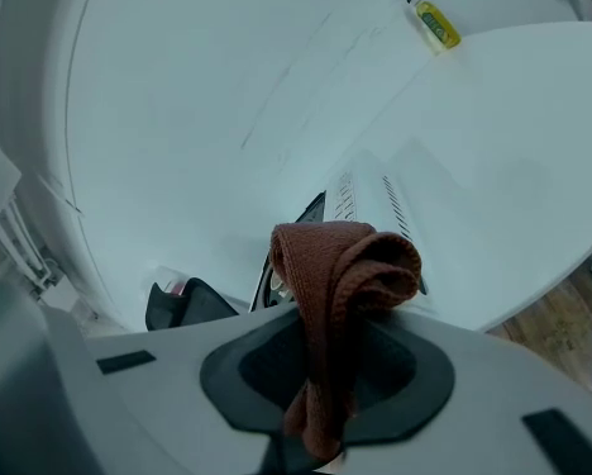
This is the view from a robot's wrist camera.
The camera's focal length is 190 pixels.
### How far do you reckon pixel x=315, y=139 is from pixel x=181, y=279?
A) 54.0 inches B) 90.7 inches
A

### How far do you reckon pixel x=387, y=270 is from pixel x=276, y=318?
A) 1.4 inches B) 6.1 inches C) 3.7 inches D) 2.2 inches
D

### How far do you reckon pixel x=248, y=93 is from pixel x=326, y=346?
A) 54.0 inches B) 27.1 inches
B

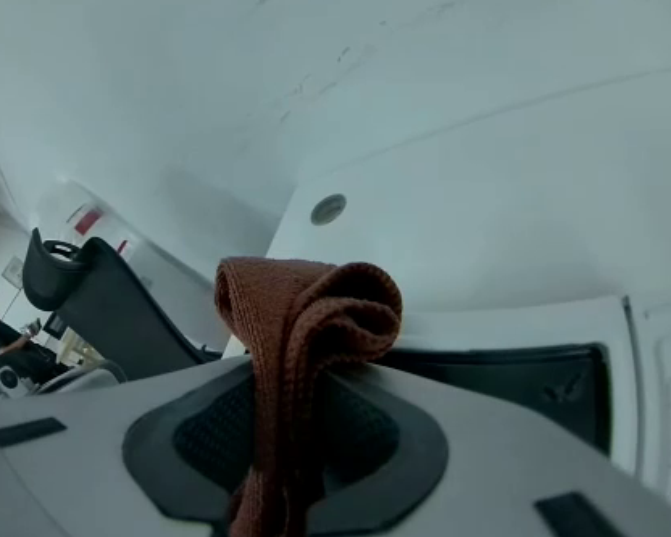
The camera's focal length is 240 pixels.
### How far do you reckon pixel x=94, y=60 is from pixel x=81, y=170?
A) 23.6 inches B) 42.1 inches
A

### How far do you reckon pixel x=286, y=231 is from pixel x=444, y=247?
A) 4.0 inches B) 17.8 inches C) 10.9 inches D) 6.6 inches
C

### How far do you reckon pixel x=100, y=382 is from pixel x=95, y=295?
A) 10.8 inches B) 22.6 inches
B

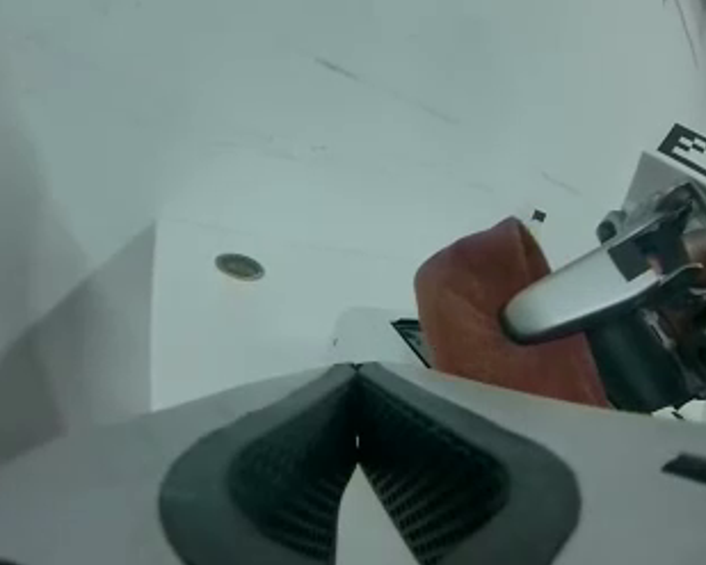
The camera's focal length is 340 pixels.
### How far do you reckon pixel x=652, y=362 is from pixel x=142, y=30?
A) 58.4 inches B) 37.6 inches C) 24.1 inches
C

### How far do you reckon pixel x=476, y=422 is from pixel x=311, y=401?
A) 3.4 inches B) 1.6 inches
B

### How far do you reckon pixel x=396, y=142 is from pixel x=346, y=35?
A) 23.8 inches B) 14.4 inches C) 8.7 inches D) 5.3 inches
C

